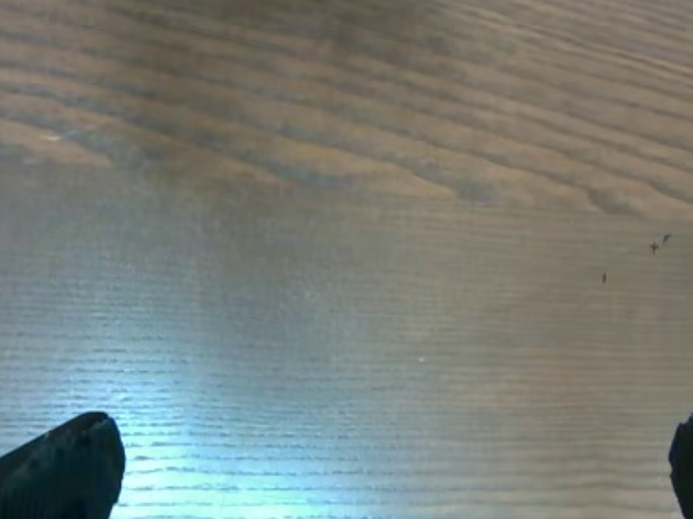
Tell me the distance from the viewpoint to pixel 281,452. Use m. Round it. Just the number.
0.28
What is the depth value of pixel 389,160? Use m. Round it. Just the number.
0.29
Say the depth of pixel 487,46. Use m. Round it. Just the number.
0.30
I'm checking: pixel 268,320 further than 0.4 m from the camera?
No.
